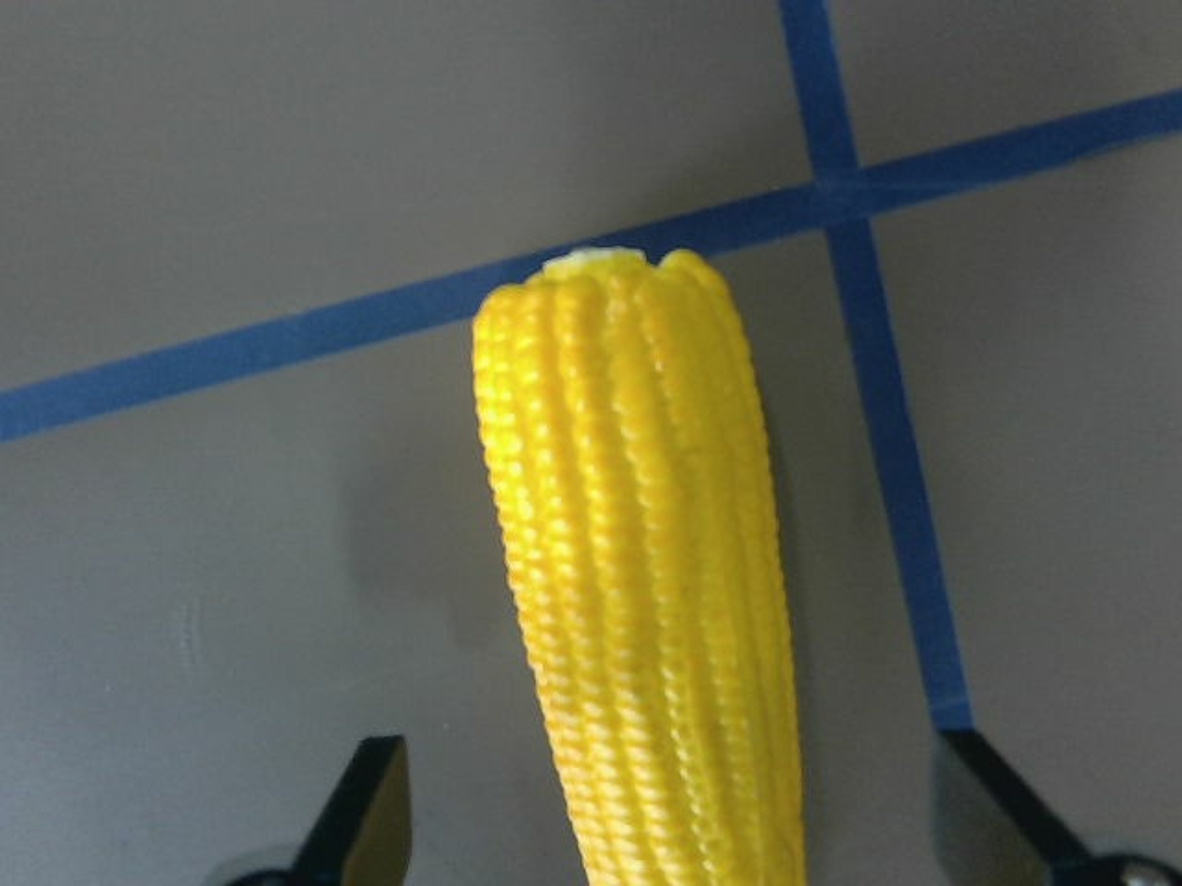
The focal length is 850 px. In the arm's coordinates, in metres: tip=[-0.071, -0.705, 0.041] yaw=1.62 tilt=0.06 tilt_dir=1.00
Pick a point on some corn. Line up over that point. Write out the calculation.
Corn: pixel (621, 416)
Spot straight below the gripper: (661, 752)
Error right in the image ~ -0.009 m
Error up in the image ~ 0.065 m
Image right, in the arm's axes = (cos(yaw), sin(yaw)) = (cos(1.62), sin(1.62)) = (-0.049, 0.999)
Image up, in the arm's axes = (-sin(yaw), cos(yaw)) = (-0.999, -0.049)
Move = error right * image right + error up * image up = -0.009 * (-0.049, 0.999) + 0.065 * (-0.999, -0.049) = (-0.064, -0.012) m
New position = tip + move = (-0.071, -0.705) + (-0.064, -0.012) = (-0.135, -0.717) m
Length of the move = sqrt((-0.064)**2 + (-0.012)**2) = 0.065 m
Lined up already (within 0.02 m)? 0.065 >= 0.02, so no
